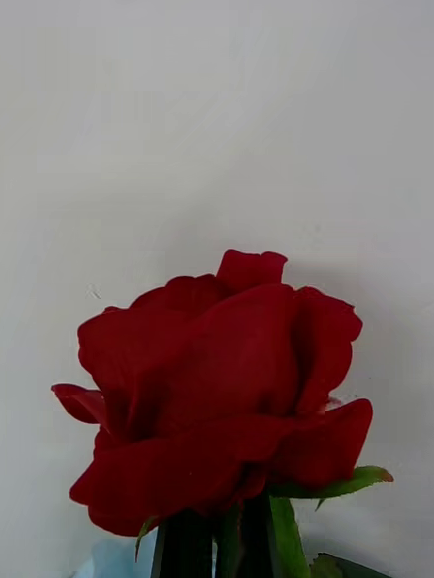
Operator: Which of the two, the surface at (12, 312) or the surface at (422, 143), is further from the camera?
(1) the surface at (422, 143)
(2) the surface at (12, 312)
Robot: 2
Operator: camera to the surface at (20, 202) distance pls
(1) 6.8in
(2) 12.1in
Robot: 1
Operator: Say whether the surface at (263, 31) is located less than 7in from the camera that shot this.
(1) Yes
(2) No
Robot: 1
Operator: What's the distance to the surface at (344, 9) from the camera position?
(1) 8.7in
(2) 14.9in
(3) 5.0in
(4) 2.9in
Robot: 3
